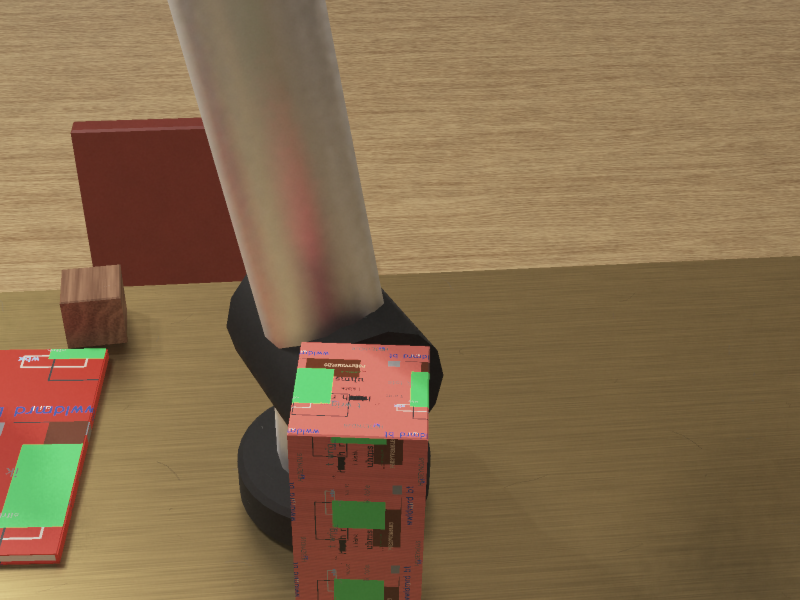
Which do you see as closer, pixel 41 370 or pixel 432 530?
pixel 432 530

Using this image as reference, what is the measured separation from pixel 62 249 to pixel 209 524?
1.933 meters

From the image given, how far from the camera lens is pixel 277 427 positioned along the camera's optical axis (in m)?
0.784

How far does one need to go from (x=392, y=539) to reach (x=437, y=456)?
0.774 feet

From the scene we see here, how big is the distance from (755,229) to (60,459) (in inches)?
86.21

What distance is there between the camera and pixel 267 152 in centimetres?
61.0

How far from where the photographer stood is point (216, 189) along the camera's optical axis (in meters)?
2.191

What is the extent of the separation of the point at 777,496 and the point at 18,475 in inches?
20.79

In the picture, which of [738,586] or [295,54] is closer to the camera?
[295,54]

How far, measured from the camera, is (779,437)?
2.876ft

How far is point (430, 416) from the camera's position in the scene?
88.8 centimetres

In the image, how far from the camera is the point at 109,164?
2.137 m

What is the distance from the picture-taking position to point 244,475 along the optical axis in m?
0.789

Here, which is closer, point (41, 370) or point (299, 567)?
point (299, 567)

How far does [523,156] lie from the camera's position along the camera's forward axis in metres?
2.979

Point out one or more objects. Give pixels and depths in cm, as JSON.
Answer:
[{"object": "box", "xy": [359, 470], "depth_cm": 59.1}]

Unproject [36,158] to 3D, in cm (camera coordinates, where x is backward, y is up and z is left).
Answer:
(-292.6, 35.0, 89.9)

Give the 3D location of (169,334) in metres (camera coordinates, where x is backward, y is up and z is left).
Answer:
(-0.961, -0.028, 0.187)
